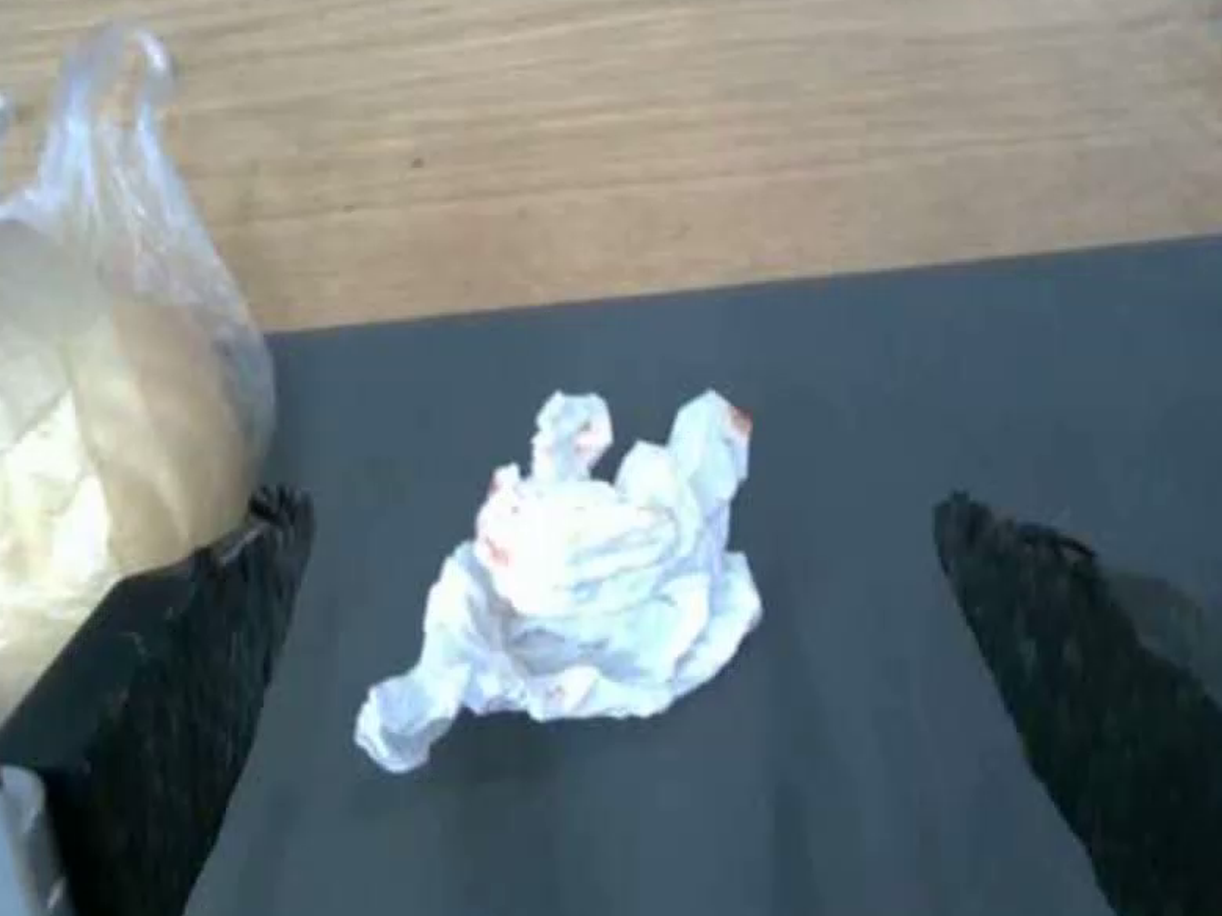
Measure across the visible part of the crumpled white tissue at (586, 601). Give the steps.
True span ≈ 5.5 cm
Opposite edges: (474, 536), (714, 675)
Span in pixels = √((714 - 474)² + (675 - 536)²) = 277 px
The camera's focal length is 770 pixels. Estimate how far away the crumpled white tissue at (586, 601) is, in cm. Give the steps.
Depth = focal length × true span / span in pixels = 770 × 5.5 / 277 = 15.3 cm
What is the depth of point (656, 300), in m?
0.211
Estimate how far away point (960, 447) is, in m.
0.190
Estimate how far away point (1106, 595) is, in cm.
9.1
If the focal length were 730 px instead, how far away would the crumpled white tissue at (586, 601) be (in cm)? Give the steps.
Depth = focal length × true span / span in pixels = 730 × 5.5 / 277 = 14.5 cm
